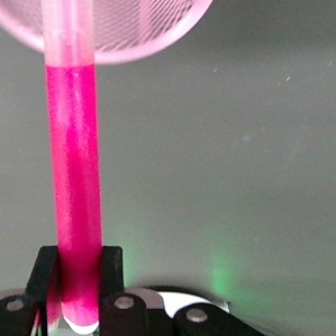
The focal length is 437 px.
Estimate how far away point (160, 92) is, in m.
0.331
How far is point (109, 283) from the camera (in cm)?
13.4
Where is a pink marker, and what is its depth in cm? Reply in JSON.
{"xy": [72, 133], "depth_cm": 13.2}
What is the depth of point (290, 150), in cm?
37.1
